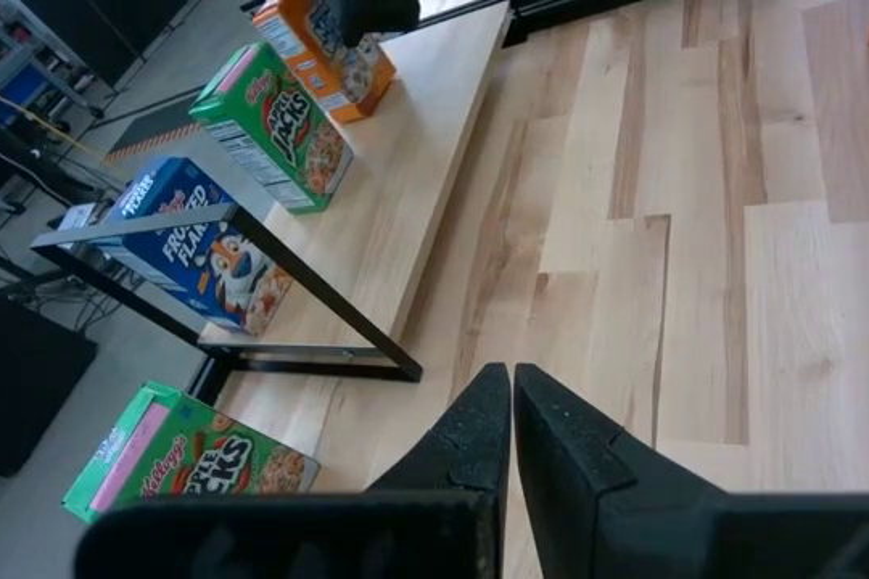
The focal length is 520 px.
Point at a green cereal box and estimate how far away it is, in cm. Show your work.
Location: (259, 114)
Endpoints: (220, 71), (336, 187)
Span in the image = √((336 − 220)² + (187 − 71)²) = 164 px
True span ≈ 12.5 cm
Distance = focal length × true span / span in the image = 520 × 12.5 / 164 = 39.6 cm
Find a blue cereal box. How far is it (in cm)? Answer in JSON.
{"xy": [198, 259], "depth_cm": 35.0}
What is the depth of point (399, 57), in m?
0.56
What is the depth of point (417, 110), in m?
0.48
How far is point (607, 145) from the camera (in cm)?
41.2
